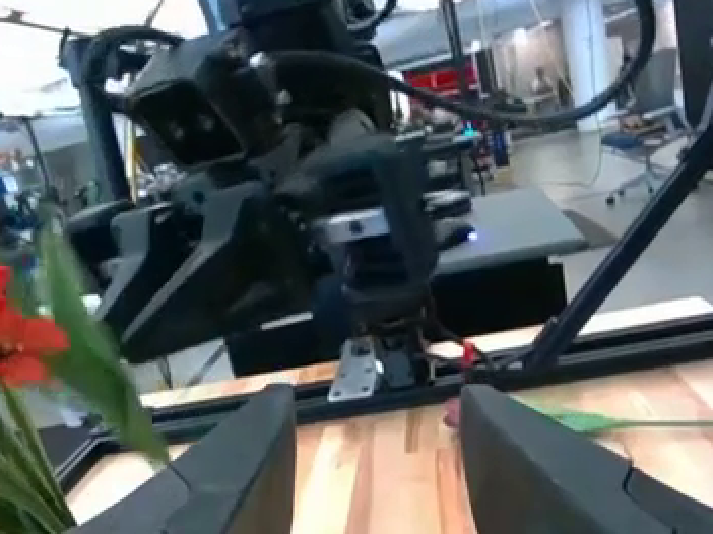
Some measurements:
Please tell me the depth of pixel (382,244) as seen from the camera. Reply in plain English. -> Estimated at 10.0 inches.
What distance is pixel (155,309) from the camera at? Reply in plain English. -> 9.2 inches, roughly.
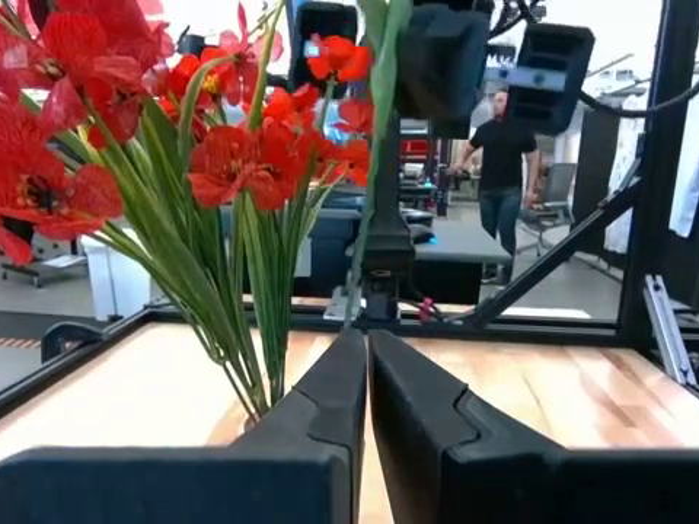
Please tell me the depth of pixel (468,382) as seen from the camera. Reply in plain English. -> Estimated at 22.0 inches.
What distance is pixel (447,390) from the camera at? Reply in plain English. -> 3.0 inches, roughly.
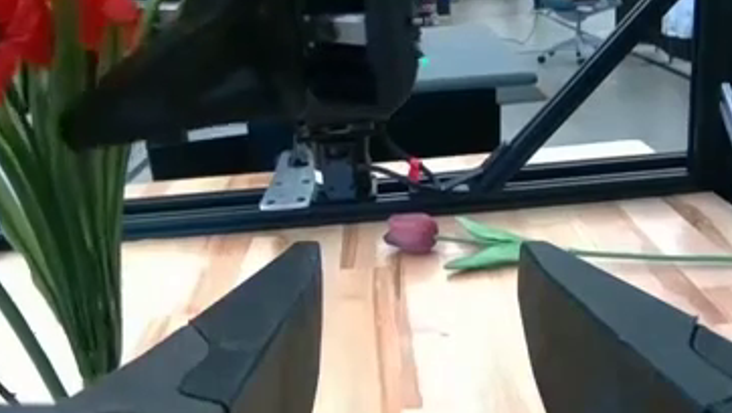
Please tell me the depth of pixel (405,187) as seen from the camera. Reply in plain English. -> Estimated at 25.8 inches.
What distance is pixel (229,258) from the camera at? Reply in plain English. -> 23.2 inches, roughly.
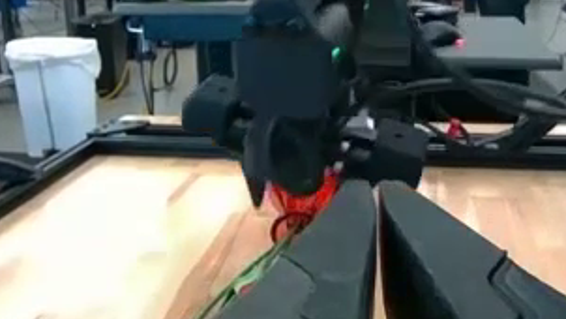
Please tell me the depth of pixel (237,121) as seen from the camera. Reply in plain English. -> Estimated at 18.3 inches.
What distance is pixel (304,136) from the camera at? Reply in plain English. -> 14.5 inches, roughly.
